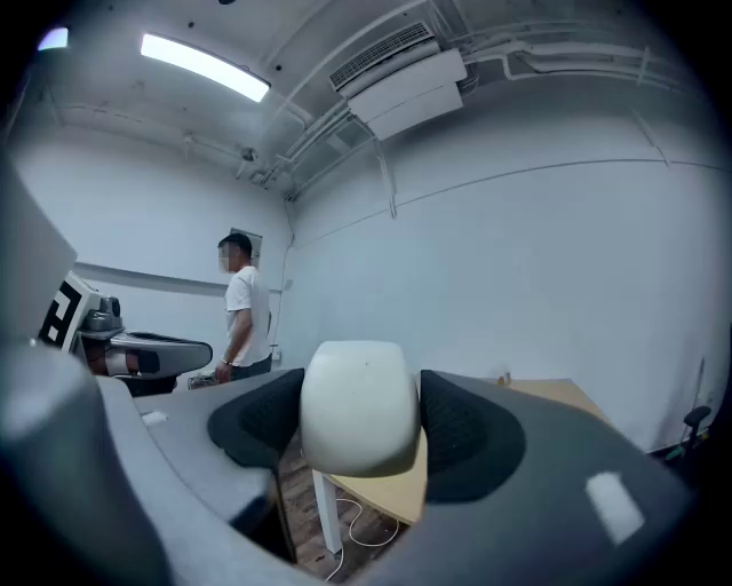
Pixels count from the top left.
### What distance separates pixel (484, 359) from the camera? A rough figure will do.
It's 0.87m away.

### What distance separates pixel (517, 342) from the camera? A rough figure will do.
It's 0.77m away.

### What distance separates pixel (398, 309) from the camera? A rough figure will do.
It's 1.26m away.

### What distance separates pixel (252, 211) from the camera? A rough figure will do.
It's 1.87m away.

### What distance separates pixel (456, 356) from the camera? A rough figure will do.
It's 0.98m away.

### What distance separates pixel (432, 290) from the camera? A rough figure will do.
It's 1.12m away.

